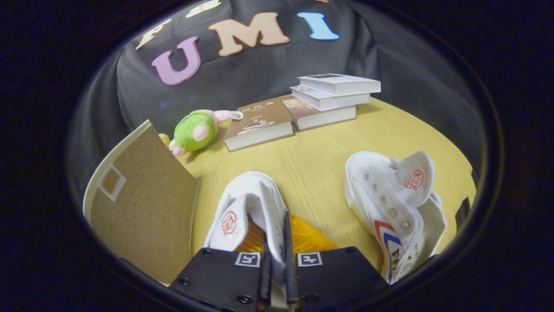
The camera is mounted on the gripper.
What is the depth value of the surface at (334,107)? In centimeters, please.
31.1 centimeters
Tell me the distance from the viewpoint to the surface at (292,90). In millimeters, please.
483 millimeters
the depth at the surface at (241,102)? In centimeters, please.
67.4 centimeters
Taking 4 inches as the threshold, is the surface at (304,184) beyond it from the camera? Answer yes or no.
yes
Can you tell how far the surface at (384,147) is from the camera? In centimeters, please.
23.5 centimeters
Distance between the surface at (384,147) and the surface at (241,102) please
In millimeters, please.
686 millimeters
